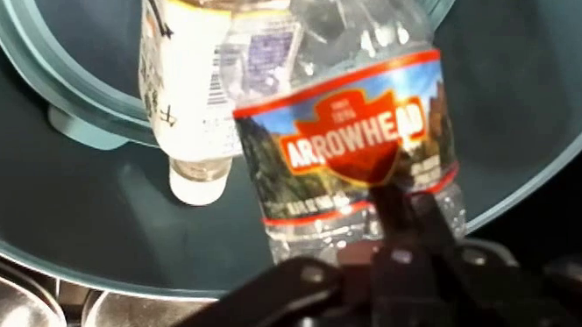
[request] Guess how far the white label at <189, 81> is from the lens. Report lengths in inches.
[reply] Approximately 9.9 inches.
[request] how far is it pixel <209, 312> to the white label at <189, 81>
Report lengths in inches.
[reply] Approximately 6.1 inches.
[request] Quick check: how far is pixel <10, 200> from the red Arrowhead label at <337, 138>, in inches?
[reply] Approximately 7.1 inches.
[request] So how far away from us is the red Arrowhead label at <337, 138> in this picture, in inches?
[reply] Approximately 6.6 inches.
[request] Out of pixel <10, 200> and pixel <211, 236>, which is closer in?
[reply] Pixel <10, 200>.
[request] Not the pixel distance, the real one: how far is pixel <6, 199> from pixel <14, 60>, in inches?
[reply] Approximately 2.4 inches.
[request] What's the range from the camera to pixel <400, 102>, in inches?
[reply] Approximately 6.5 inches.
